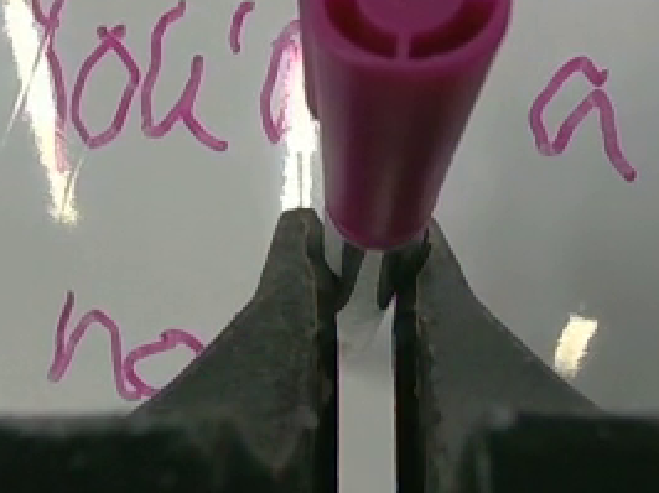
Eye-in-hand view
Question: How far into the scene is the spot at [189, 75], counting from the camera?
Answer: 21.3 centimeters

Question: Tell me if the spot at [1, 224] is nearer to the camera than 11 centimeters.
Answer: Nope

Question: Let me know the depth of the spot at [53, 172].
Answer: 23.1 centimeters

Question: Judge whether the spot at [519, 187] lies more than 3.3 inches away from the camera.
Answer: Yep

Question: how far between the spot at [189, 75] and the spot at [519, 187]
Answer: 7.6 centimeters

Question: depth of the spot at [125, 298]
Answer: 23.2 centimeters

